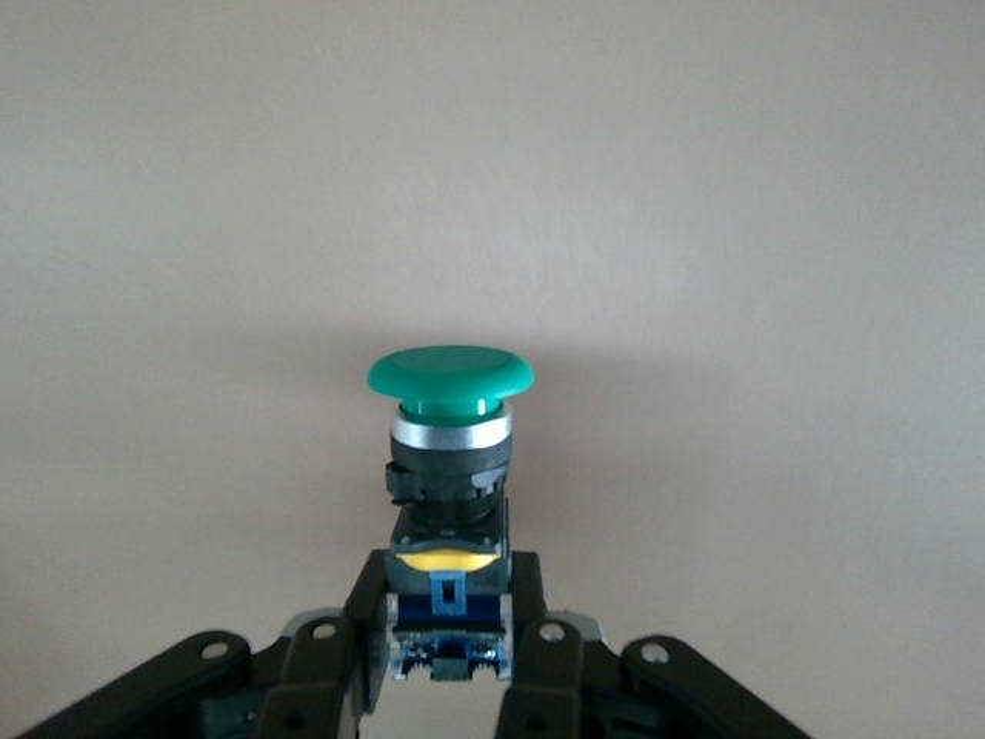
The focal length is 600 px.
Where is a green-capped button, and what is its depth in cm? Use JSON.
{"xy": [453, 385], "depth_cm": 13.9}
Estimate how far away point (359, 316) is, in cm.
32.7
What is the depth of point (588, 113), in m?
0.31
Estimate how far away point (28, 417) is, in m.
0.34
